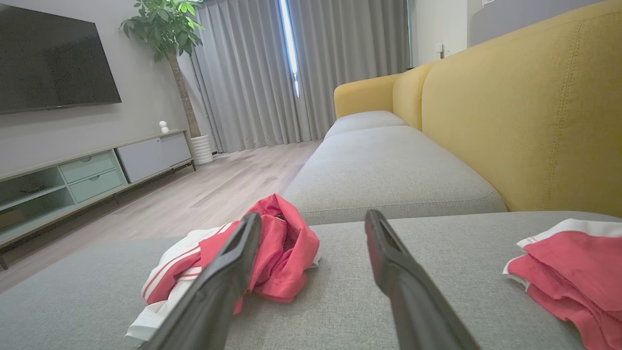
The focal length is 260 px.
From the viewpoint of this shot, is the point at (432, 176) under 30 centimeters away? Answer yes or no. No
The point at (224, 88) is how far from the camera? That's 384.7 centimeters.
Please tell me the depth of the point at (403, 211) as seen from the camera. About 56.7 centimeters.
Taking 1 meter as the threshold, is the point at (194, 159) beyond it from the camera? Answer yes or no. Yes
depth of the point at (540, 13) 91.3 centimeters, roughly.
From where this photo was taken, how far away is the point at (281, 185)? The point at (281, 185) sits about 193.7 centimeters away.
